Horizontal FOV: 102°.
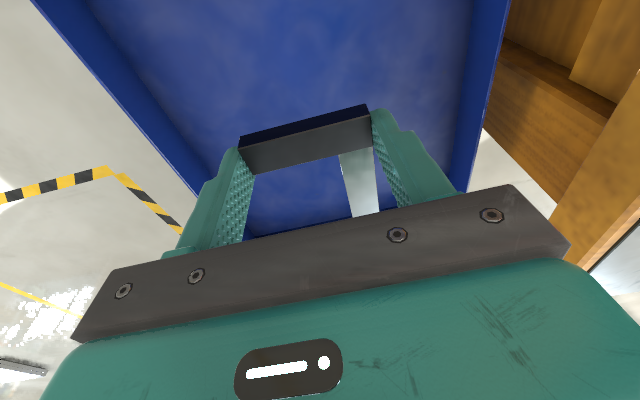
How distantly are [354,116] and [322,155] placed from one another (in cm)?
2.7

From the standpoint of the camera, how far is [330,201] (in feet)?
1.318

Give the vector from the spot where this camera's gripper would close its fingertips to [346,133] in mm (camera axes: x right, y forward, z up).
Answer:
(20, -15, 2)

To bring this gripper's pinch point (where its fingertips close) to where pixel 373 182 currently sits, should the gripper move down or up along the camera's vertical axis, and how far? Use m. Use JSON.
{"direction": "down", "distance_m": 0.021}

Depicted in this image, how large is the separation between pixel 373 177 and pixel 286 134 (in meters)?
0.063

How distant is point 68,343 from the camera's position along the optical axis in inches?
87.68

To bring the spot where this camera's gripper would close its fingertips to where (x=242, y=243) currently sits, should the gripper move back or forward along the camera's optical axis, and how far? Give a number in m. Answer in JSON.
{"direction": "back", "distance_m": 0.079}

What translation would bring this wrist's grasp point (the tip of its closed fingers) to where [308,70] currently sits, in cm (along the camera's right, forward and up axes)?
(-0.5, 11.5, 9.8)

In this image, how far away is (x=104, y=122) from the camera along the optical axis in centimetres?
87.7

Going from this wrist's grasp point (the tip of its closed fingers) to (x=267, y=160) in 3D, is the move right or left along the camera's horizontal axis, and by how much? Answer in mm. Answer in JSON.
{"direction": "left", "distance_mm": 22}

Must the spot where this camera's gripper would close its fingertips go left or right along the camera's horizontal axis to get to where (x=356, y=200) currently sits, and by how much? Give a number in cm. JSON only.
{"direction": "right", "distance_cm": 3.2}

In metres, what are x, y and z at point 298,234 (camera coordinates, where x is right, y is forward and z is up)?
(-0.006, 0.068, -0.009)

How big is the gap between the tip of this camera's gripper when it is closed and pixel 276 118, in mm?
167

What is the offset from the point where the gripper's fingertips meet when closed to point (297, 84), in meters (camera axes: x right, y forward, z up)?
(-0.017, 0.124, 0.088)

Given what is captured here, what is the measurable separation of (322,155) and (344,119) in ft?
0.076

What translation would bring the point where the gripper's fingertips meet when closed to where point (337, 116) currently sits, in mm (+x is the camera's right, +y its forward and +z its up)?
(16, -16, 11)

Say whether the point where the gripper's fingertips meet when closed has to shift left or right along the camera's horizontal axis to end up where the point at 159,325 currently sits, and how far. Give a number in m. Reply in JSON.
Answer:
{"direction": "left", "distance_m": 0.030}

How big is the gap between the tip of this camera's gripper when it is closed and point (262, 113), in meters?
0.168

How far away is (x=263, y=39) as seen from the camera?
0.242m

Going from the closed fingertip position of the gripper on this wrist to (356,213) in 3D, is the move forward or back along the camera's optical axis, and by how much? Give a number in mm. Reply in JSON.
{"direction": "forward", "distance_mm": 43}
